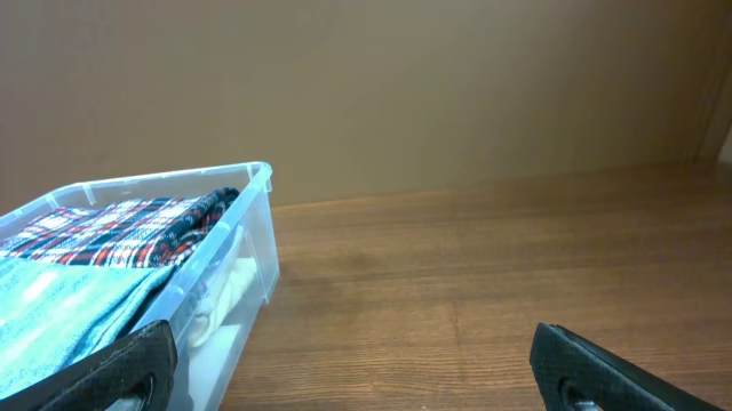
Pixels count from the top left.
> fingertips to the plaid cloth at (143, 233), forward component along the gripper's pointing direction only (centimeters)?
20.6cm
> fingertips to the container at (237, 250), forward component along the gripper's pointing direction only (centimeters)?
20.7cm
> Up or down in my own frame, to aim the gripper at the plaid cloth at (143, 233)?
down
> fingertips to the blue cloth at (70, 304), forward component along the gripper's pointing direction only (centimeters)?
10.8cm
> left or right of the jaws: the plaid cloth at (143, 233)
left
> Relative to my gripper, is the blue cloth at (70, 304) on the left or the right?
left
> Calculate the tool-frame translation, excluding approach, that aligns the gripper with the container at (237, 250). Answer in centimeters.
left by 11.2cm; down by 10.1cm
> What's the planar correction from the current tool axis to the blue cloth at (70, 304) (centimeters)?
left by 18.2cm; down by 8.0cm
